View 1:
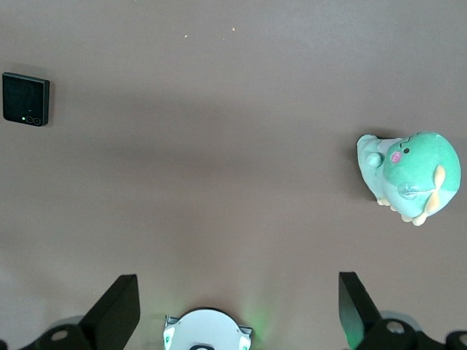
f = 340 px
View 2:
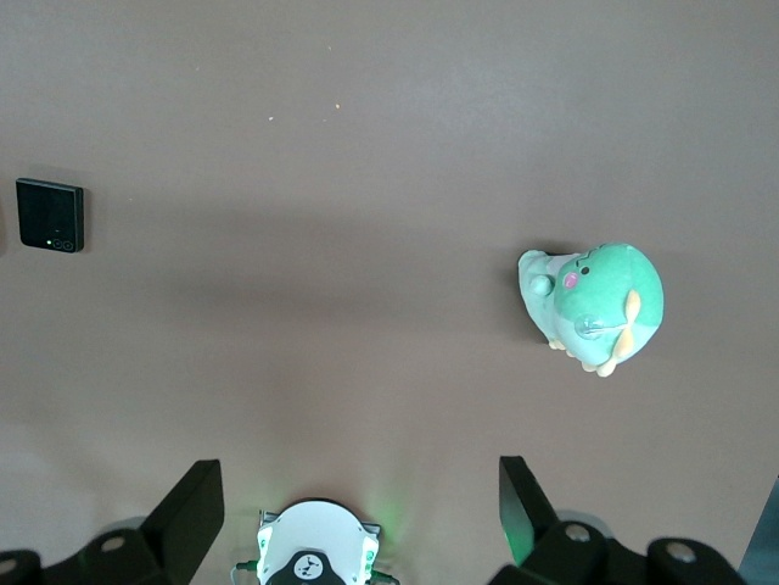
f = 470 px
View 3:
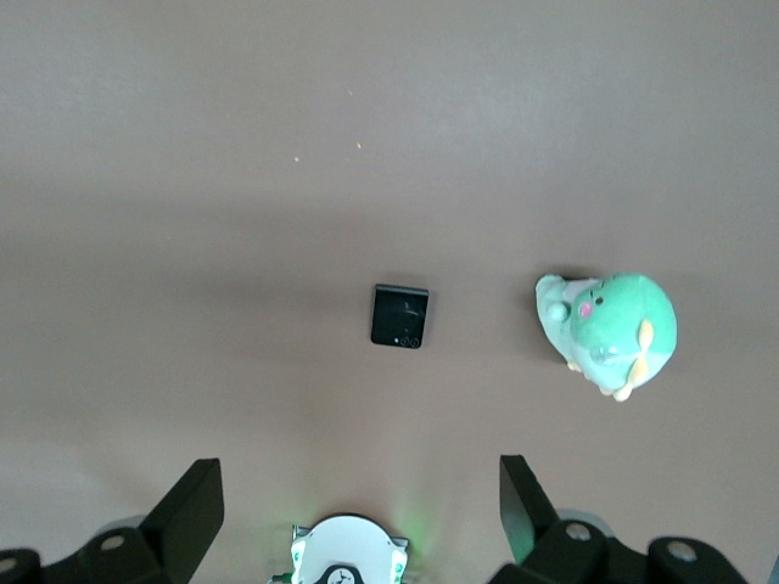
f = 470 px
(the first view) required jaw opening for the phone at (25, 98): 3.1 in.
